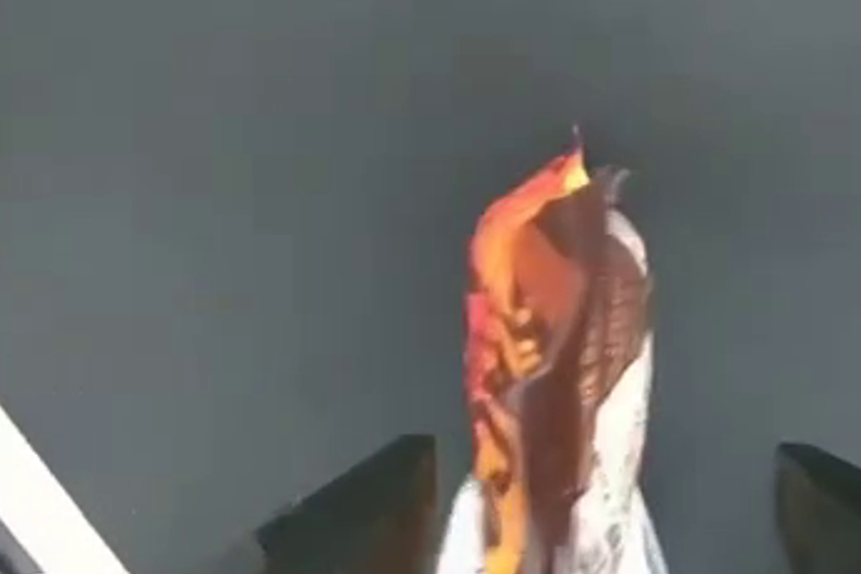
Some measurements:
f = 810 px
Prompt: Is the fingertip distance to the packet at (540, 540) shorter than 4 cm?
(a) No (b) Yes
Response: (b) Yes

